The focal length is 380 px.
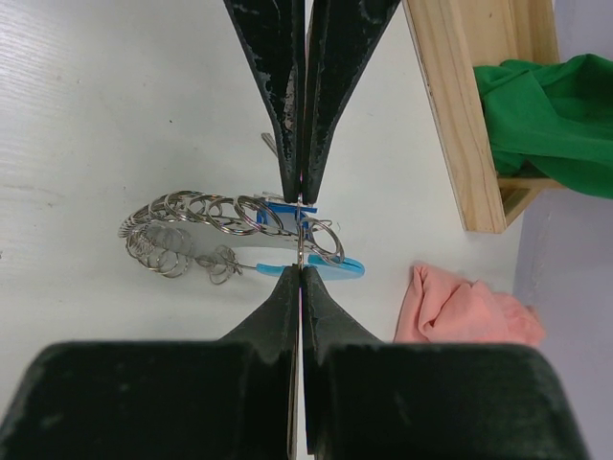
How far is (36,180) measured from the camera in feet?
0.750

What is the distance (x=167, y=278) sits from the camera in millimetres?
279

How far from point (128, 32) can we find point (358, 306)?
315mm

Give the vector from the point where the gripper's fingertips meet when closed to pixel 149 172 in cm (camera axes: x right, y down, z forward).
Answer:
(-11.0, -5.8, 11.7)

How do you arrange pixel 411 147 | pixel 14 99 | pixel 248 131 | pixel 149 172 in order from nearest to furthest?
pixel 14 99 → pixel 149 172 → pixel 248 131 → pixel 411 147

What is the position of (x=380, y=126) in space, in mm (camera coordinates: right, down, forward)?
(79, -111, 397)

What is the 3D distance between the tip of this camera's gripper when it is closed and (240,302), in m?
0.181

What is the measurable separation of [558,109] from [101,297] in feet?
1.931

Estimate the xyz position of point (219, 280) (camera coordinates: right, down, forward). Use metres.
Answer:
(-0.070, 0.040, 0.304)

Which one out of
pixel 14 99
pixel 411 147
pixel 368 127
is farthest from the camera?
pixel 411 147

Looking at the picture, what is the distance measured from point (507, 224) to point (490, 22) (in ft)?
0.893

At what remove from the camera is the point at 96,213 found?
0.816 feet

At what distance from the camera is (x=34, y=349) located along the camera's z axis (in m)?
0.235

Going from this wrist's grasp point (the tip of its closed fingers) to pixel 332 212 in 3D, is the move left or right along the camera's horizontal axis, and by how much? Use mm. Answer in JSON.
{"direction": "right", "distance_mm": 28}

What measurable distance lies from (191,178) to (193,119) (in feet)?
0.147

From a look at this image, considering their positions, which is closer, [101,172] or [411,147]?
[101,172]

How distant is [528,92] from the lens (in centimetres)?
44.3

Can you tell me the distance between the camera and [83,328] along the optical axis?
0.250 meters

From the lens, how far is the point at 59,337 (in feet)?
0.795

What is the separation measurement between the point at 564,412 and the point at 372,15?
0.082m

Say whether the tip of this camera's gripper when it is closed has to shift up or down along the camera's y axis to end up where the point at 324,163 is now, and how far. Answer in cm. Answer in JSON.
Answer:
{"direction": "up", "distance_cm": 3.9}

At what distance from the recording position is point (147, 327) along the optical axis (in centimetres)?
27.4

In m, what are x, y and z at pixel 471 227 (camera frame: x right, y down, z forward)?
(0.219, -0.005, 0.493)

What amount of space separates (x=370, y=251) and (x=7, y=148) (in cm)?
31.5

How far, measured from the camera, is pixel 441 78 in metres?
0.417

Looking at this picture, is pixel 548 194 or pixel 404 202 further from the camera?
pixel 548 194

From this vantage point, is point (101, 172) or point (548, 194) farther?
point (548, 194)
